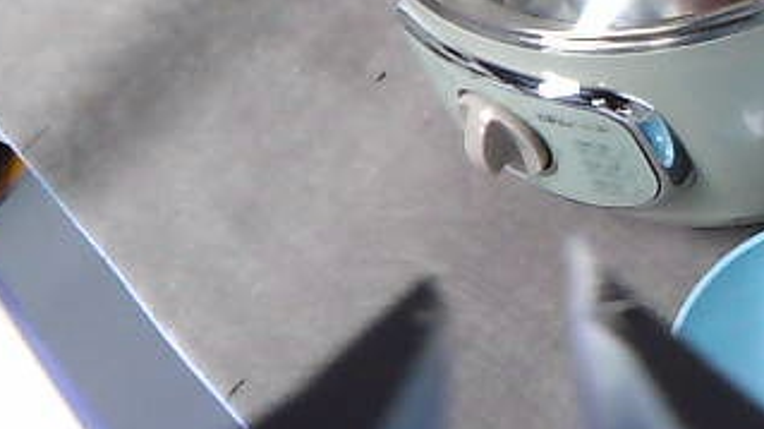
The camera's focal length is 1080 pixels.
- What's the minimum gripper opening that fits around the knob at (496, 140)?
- 1.3 in
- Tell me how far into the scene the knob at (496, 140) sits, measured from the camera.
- 14.5 in
